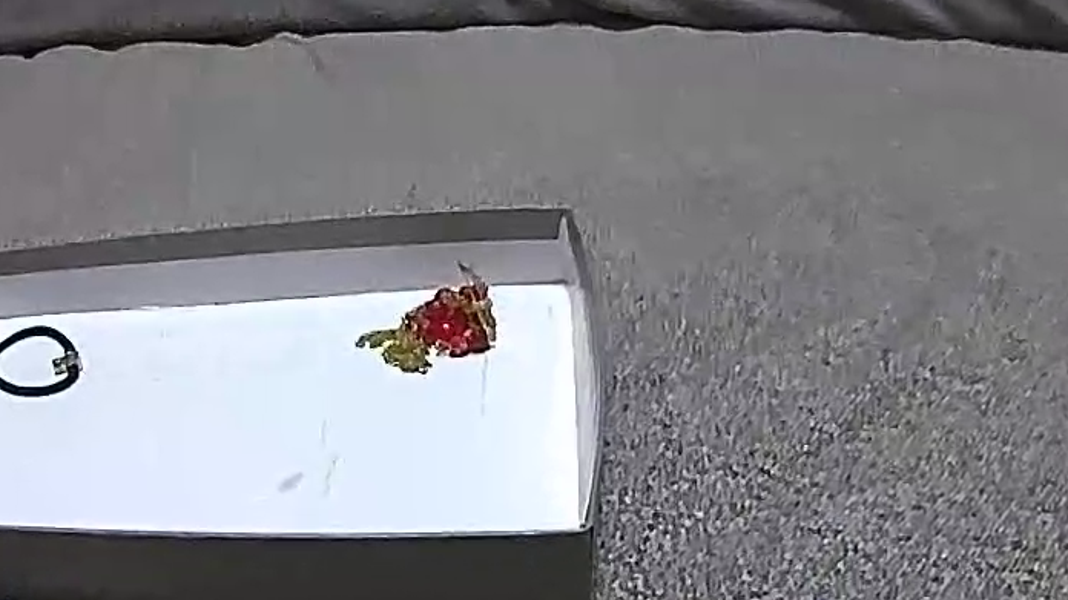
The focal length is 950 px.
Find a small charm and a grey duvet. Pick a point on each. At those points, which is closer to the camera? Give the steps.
Small charm: pixel (456, 321), depth ≈ 37.2 cm
Grey duvet: pixel (1027, 356), depth ≈ 32.1 cm
Comparison: 32.1 < 37.2
Closer to the camera: grey duvet
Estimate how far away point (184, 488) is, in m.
0.32
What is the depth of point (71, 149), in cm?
63.1
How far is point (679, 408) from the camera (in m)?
0.32
